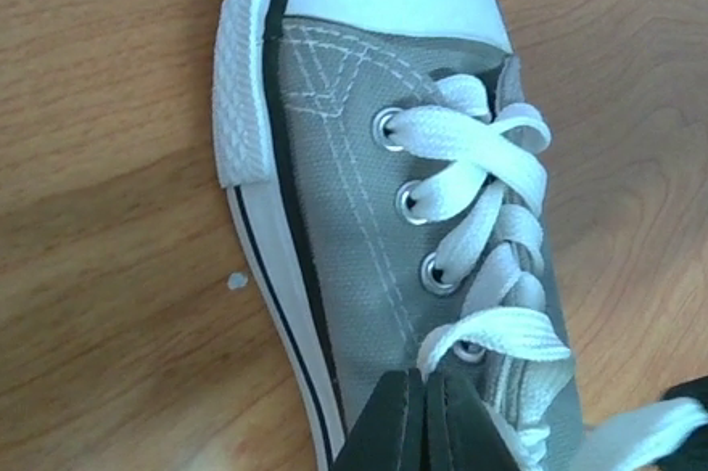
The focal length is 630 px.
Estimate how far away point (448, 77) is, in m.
0.143
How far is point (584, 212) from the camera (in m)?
0.249
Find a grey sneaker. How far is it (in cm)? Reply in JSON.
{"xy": [380, 137], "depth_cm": 13.1}
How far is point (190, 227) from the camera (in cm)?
14.5
